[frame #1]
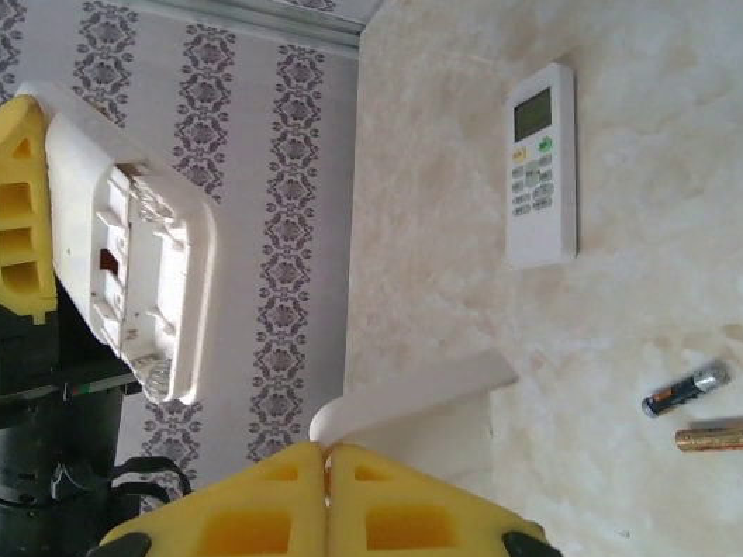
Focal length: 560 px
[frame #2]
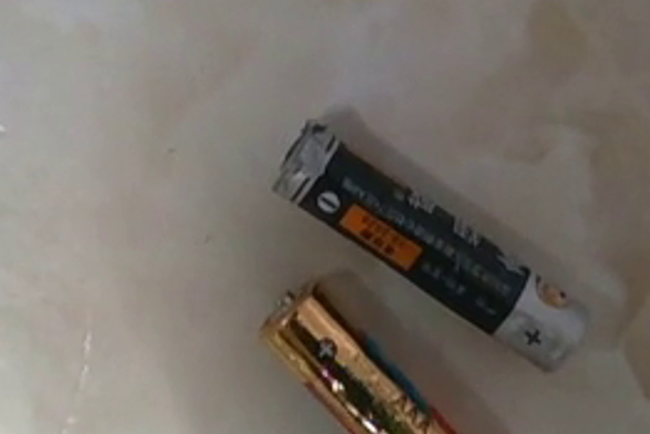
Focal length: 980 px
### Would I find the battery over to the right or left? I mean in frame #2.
Right.

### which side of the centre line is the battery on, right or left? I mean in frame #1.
Right.

